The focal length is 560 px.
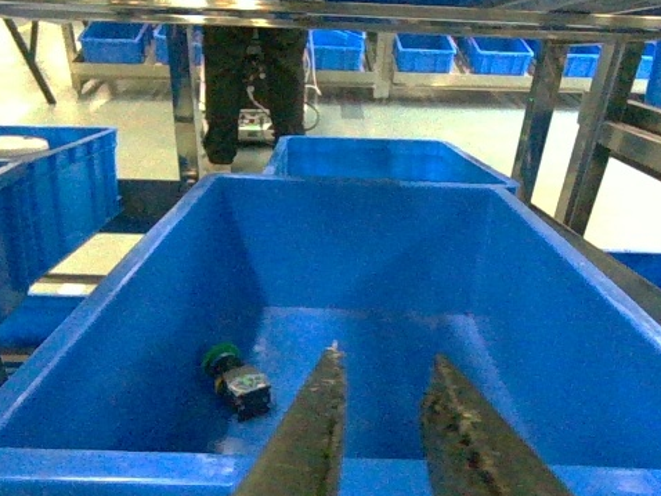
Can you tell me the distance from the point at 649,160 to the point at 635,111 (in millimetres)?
140

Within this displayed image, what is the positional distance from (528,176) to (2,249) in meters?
0.890

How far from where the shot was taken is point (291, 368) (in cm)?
58.4

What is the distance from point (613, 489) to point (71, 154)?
859 millimetres

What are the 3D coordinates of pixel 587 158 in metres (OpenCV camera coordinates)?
(0.480, -0.169, 1.021)

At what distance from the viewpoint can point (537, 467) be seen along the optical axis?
0.232ft

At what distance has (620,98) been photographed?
0.942m

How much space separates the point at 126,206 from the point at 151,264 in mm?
711

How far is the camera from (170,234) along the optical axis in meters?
0.460

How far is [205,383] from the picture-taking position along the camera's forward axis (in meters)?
0.533

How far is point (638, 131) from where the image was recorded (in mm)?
906

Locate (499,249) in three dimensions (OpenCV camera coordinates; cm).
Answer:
(18.9, 0.1, 61.3)

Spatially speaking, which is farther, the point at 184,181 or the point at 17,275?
the point at 184,181

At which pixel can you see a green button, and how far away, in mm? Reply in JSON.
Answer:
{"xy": [220, 359], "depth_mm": 535}

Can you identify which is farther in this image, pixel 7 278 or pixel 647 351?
pixel 7 278

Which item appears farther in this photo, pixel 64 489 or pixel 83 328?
pixel 83 328

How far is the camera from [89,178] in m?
0.929

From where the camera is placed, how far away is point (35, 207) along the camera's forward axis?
0.728 m
